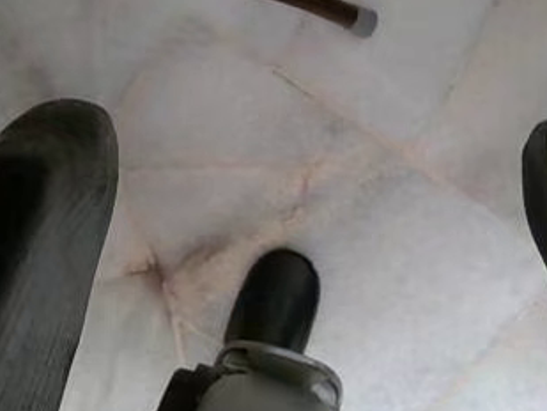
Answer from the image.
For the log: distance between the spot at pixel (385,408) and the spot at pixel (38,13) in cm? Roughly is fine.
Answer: about 50 centimetres
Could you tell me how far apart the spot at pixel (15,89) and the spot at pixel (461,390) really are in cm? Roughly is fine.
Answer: about 50 centimetres
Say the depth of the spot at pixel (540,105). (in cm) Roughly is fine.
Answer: about 65 centimetres
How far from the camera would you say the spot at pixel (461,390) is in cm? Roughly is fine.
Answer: about 66 centimetres
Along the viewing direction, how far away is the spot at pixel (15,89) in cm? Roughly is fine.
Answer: about 68 centimetres
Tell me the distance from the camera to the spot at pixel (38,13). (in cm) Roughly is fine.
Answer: about 68 centimetres
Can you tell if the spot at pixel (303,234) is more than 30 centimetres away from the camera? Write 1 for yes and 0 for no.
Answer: 1
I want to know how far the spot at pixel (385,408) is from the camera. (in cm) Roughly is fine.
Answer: about 66 centimetres
